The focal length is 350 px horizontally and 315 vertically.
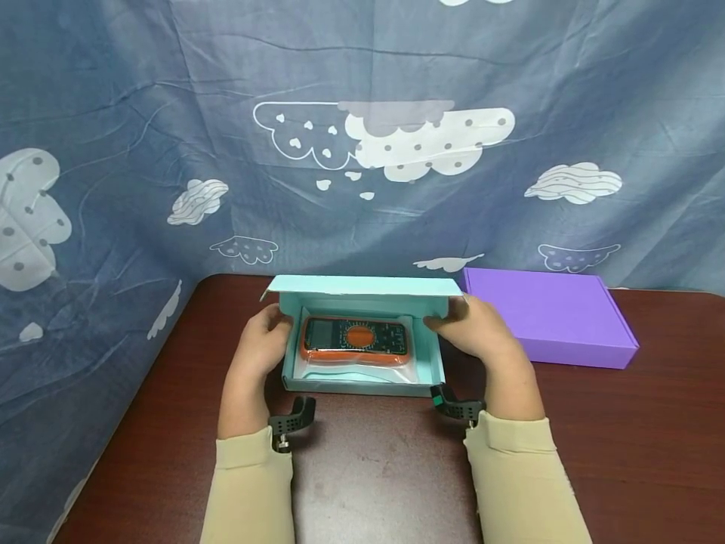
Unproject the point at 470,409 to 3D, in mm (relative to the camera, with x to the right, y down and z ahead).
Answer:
(122, 173, 407)

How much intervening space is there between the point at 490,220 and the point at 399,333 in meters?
0.27

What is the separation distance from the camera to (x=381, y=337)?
566 millimetres

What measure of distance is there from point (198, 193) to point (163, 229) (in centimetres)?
8.3

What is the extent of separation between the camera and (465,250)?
674 mm

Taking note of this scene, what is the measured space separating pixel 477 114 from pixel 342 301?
0.36 metres

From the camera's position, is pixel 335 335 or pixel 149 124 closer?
pixel 149 124

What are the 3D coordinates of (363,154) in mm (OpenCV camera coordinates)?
(0, -175, 468)

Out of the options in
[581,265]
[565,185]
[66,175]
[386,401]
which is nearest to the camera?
[66,175]

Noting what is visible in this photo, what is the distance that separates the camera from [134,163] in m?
0.40

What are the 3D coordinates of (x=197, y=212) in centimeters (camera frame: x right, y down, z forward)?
(-26.8, -10.7, 54.5)

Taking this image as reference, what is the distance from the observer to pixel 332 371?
536 mm

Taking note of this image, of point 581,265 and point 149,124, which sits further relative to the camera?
point 581,265

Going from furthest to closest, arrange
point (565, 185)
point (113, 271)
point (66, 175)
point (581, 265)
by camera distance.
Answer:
1. point (581, 265)
2. point (565, 185)
3. point (113, 271)
4. point (66, 175)

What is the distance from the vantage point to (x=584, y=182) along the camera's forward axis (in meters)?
0.57

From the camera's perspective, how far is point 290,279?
439 millimetres

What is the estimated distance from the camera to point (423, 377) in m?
0.54

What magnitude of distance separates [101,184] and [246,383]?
316 mm

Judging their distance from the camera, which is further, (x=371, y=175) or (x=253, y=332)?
(x=371, y=175)

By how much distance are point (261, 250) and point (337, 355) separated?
11.29 inches

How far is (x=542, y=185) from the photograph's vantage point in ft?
1.90

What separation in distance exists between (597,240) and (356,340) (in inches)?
17.13

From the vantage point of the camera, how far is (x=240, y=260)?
69.8 cm
